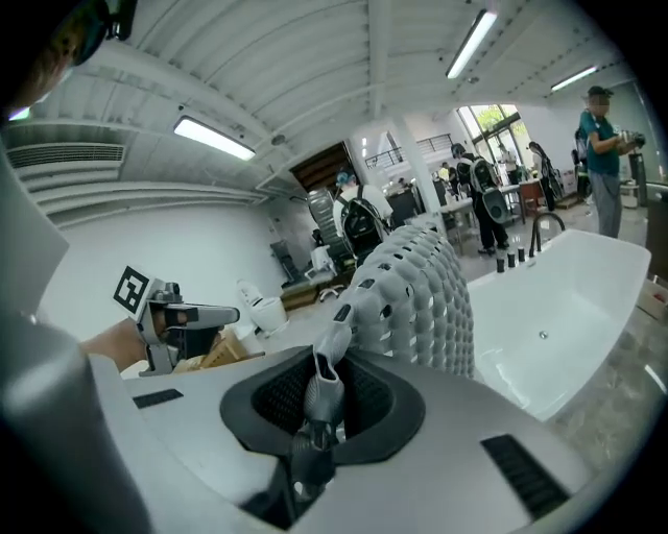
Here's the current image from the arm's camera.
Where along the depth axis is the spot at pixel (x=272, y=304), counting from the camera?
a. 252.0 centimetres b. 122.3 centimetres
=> a. 252.0 centimetres
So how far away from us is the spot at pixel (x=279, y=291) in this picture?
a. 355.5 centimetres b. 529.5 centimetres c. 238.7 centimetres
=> a. 355.5 centimetres
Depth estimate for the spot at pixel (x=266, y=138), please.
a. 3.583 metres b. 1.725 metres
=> b. 1.725 metres
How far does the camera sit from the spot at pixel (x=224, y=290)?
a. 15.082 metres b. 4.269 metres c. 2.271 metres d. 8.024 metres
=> c. 2.271 metres
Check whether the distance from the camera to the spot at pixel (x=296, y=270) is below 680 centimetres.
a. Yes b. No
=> a. Yes
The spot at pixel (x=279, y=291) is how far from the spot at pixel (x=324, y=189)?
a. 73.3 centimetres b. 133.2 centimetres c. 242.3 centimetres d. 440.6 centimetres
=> c. 242.3 centimetres
